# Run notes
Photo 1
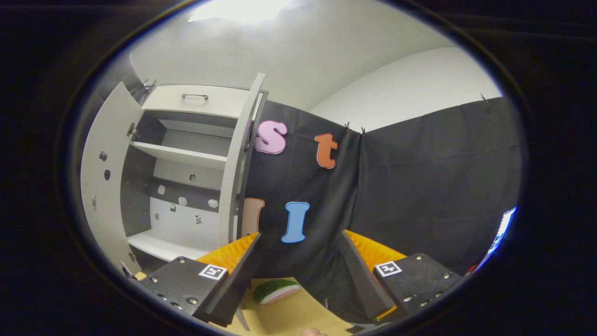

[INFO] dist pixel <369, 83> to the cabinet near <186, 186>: 1.871 m
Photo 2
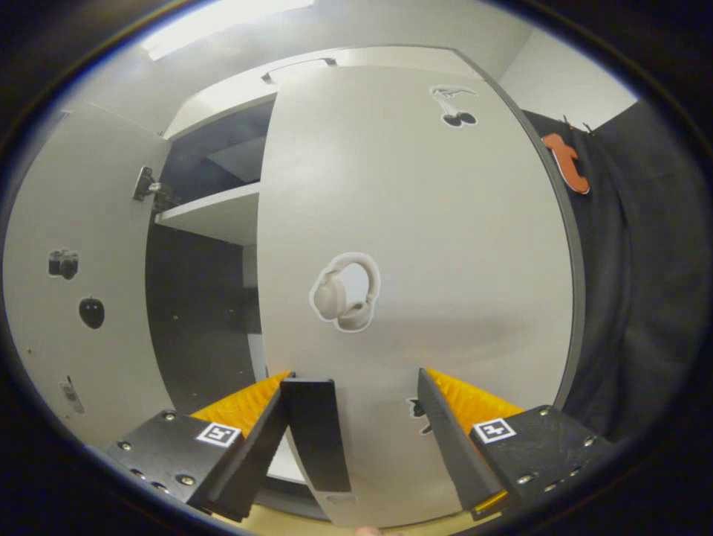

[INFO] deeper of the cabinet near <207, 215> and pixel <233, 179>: Pixel <233, 179>
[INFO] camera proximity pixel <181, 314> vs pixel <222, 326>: Pixel <181, 314>
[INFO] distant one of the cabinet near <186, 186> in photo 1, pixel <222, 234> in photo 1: The cabinet near <186, 186> in photo 1
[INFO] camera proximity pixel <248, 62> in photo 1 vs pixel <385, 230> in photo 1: Pixel <385, 230> in photo 1
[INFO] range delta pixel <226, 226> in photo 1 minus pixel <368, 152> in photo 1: -0.848 m
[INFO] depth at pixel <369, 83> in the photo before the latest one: 1.229 m
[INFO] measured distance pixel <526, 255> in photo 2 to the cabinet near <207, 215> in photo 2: 0.362 m
